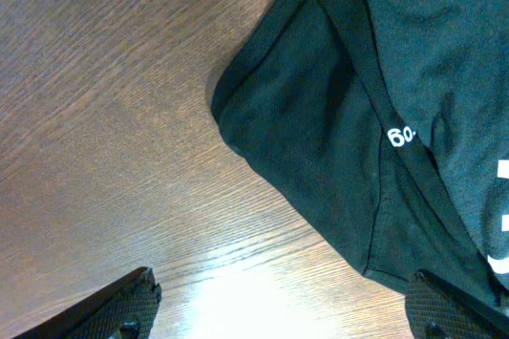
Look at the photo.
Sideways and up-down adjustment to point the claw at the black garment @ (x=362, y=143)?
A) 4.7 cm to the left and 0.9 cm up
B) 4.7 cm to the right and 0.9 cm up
B
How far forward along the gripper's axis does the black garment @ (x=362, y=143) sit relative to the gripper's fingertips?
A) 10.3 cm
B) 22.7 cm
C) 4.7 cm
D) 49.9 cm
A
